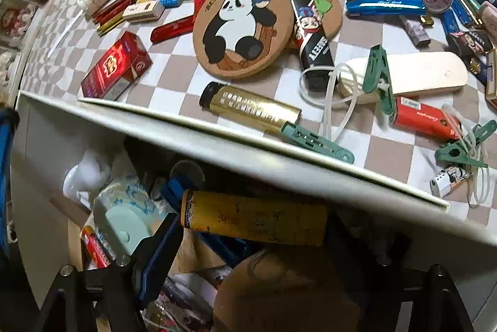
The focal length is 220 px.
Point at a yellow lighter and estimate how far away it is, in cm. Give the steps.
Location: (254, 217)
Edge pixels: (251, 240), (256, 197)
Apparent size = sqrt((256 - 251)^2 + (240 - 197)^2) = 43 px
Actual size ≈ 2.3 cm
Depth = focal length * actual size / apparent size = 220 * 2.3 / 43 = 11.8 cm
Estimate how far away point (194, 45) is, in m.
0.176
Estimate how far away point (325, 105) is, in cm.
12.8
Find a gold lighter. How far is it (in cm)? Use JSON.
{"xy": [251, 110], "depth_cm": 15.7}
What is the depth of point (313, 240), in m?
0.106
